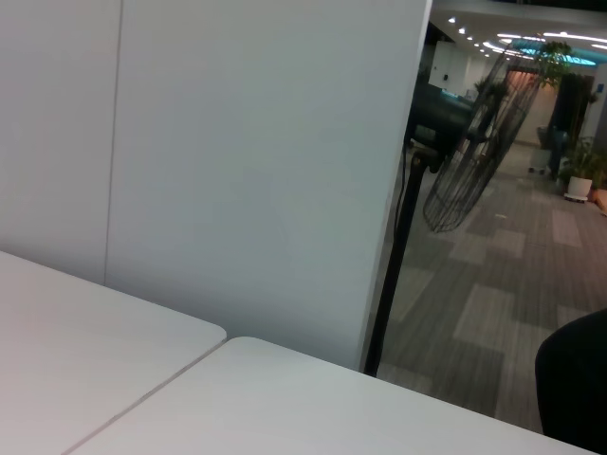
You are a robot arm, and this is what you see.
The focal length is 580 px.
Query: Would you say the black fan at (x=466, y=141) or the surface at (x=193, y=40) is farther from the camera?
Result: the black fan at (x=466, y=141)
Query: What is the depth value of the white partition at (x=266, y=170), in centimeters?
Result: 72.3 cm
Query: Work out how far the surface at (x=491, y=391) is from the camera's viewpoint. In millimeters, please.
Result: 2232 mm
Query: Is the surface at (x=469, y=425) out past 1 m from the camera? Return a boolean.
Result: false
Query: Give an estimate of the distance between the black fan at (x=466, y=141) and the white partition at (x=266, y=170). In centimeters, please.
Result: 80.1 cm
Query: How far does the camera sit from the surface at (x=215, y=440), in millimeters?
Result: 519 mm
